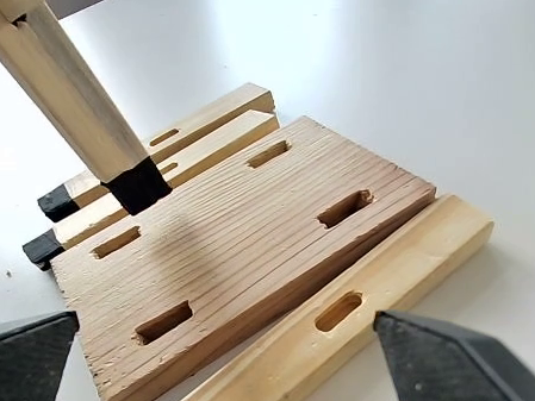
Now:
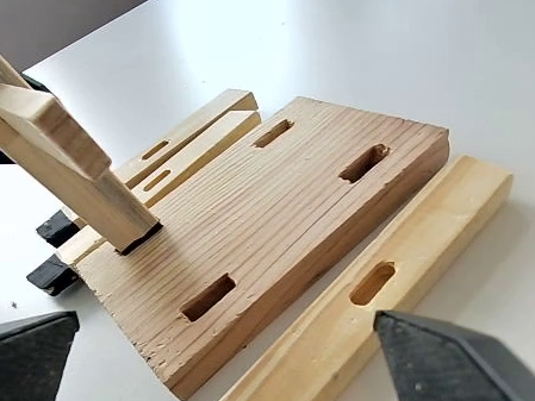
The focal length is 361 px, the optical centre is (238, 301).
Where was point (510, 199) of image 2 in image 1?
[489, 244]
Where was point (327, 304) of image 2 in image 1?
[293, 324]
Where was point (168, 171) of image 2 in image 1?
[175, 165]
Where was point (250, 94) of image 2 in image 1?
[268, 93]
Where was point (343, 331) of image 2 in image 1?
[302, 354]
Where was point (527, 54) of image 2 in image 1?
out of view
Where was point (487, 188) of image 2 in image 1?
[466, 233]
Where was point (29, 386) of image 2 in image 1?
on the gripper
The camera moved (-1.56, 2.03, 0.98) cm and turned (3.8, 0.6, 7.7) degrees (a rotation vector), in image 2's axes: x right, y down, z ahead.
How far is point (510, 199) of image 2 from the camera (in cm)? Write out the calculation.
Same point in image 1: (489, 244)
Lens distortion: small
Corrected for the turn = (489, 244) rotated by (-3.8, -0.6, -7.7) degrees = (473, 236)
Disparity in x = 473 - 510 = -37 px
Pixels from centre = 473 - 238 = 235 px
Depth = (focal length * move right - pixels from centre * move ahead) / disparity = (361 * (-1.56) - 235 * 0.98) / (-37) = (-563.16 - 230.3) / (-37) = -793.46 / (-37) = 21.4 cm
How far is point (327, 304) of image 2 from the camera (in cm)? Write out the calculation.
Same point in image 1: (293, 324)
Lens distortion: small
Corrected for the turn = (293, 324) rotated by (-3.8, -0.6, -7.7) degrees = (294, 341)
Disparity in y = 341 - 304 = 37 px
Pixels from centre = 341 - 301 = 40 px
Depth = (focal length * move down - pixels from centre * move ahead) / disparity = (361 * 2.03 - 40 * 0.98) / 37 = (732.83 - 39.2) / 37 = 693.63 / 37 = 18.7 cm
